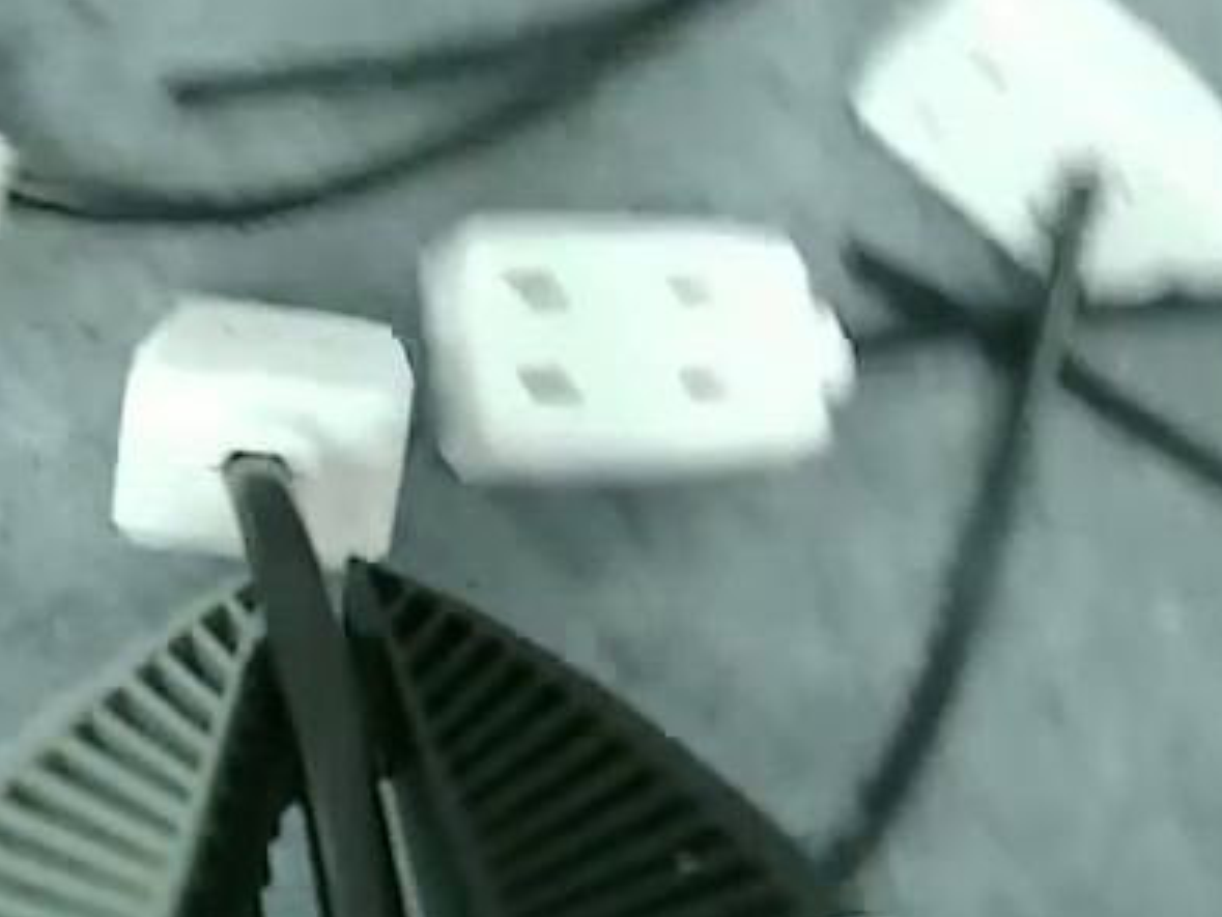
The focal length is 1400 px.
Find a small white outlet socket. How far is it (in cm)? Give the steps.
Pixel: (303, 387)
Opposite edges: (122, 414), (406, 450)
Span in the image = sqrt((406 - 122)^2 + (450 - 414)^2) = 286 px
True span ≈ 3.2 cm
Distance from the camera = focal length * true span / span in the image = 1400 * 3.2 / 286 = 15.7 cm
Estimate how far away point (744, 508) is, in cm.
19.9
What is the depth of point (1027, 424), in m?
0.21
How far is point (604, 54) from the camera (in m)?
0.21
